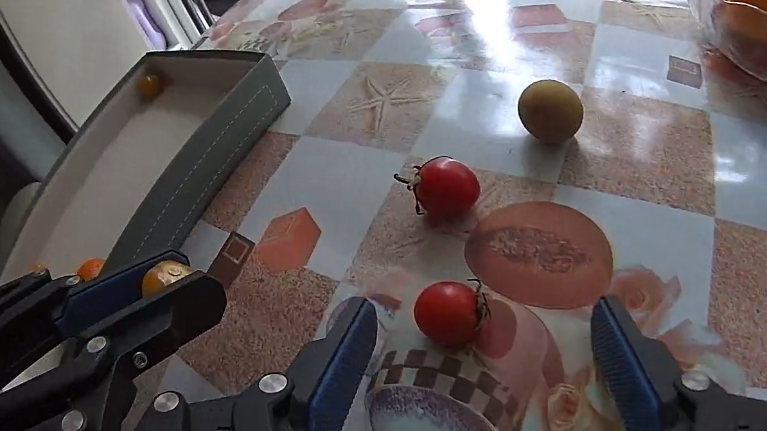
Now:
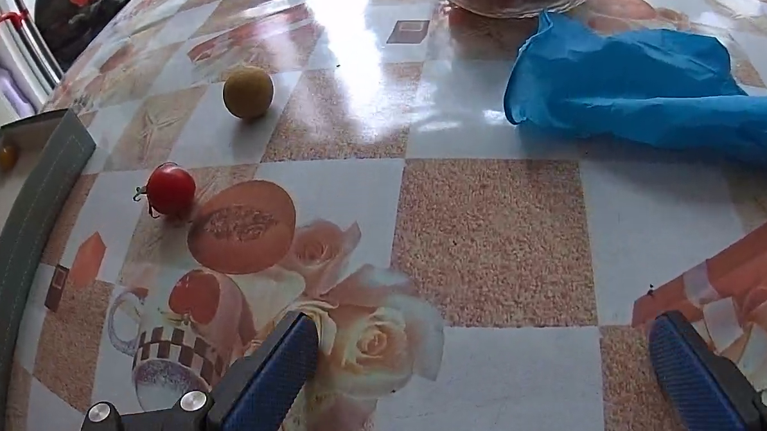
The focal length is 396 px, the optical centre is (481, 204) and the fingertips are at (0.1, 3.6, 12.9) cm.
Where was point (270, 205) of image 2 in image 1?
[580, 238]
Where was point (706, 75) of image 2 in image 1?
out of view
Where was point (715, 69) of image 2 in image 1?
out of view
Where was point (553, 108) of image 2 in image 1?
out of view
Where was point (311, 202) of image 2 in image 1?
[625, 243]
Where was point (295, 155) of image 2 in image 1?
[601, 185]
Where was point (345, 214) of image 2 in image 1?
[663, 264]
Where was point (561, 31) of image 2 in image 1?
out of view
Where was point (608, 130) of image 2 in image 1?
out of view
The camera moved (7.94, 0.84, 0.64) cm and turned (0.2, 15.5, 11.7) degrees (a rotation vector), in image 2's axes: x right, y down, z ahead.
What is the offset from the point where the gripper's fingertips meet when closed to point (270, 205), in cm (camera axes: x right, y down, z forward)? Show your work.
Match in image 1: (580, 238)
Lens distortion: too large to triangulate
Depth ≈ 13.7 cm
Right of the camera ≈ -8.1 cm
Down from the camera ≈ 0.0 cm
From the fingertips = (right, down, depth) − fingertips = (-8.1, 0.0, 13.7) − (0.1, 3.6, 12.9) = (-8.2, -3.6, 0.8) cm
If I closed now, would that point be between the fingertips? no
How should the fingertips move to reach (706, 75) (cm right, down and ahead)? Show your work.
Match in image 1: out of view, so can't triangulate
Depth ≈ 16.1 cm
Right of the camera ≈ 10.8 cm
Down from the camera ≈ -6.2 cm
From the fingertips = (right, down, depth) − fingertips = (10.8, -6.2, 16.1) − (0.1, 3.6, 12.9) = (10.7, -9.8, 3.2) cm
If I closed now, would that point be between the fingertips? no
